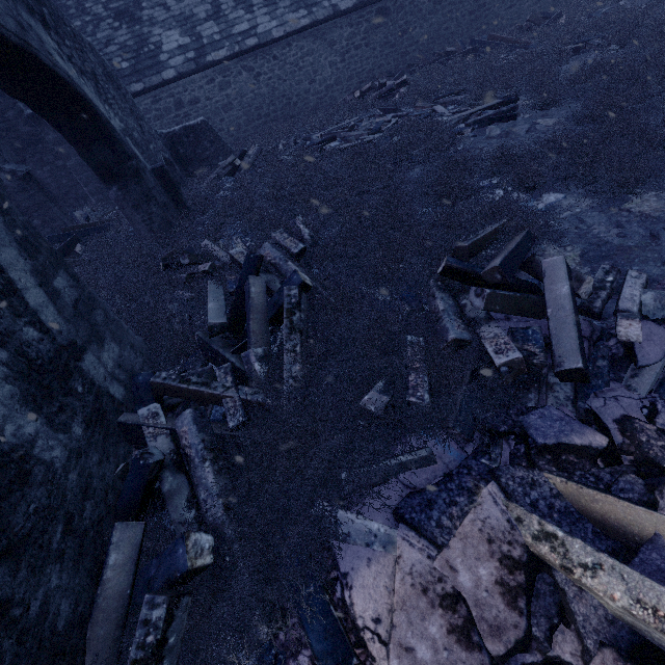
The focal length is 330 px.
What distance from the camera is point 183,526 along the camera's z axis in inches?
98.3

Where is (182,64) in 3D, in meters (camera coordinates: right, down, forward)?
(-5.10, -9.10, 11.30)

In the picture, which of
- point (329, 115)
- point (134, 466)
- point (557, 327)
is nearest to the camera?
point (134, 466)

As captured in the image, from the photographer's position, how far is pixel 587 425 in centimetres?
242

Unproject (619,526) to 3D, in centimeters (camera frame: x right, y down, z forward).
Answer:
(159, 107, 184)

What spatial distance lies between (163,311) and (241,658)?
13.0 feet

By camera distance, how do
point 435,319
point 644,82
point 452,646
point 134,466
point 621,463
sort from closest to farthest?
point 452,646 < point 621,463 < point 134,466 < point 435,319 < point 644,82

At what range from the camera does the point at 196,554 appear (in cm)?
208

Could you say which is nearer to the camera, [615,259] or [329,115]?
[615,259]

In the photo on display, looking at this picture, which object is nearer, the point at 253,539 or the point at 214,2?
the point at 253,539

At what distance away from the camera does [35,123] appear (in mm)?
10516

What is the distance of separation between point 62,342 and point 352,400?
2532mm

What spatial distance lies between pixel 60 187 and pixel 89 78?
8177 millimetres

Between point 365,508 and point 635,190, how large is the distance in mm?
4933

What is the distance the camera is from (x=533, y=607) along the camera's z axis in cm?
176

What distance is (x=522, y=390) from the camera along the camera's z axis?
8.72ft

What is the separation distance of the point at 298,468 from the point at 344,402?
0.68 metres

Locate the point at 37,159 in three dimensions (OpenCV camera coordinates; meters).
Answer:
(-10.19, -5.98, 11.50)

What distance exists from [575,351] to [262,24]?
48.9 feet

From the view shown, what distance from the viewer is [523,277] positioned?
3721 millimetres

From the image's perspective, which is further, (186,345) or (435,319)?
(186,345)

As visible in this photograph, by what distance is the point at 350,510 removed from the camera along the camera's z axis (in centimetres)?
241

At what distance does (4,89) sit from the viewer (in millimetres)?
4777
